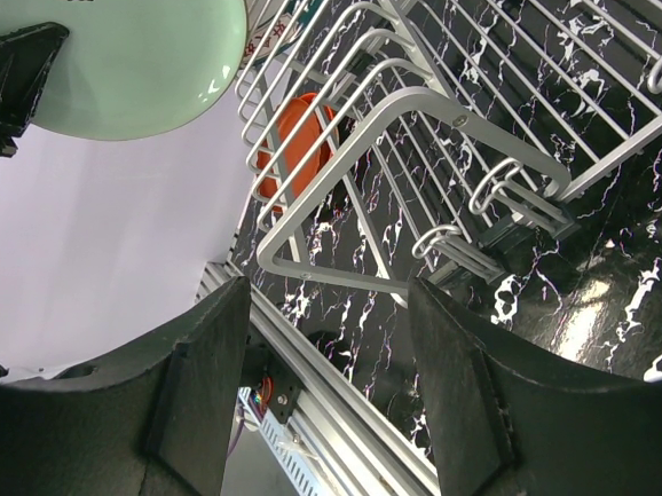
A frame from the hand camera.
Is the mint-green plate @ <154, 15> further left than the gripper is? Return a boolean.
true
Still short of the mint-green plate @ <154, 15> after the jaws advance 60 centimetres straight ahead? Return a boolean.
false
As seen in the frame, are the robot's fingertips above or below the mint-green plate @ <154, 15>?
below
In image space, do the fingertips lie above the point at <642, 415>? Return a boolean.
true
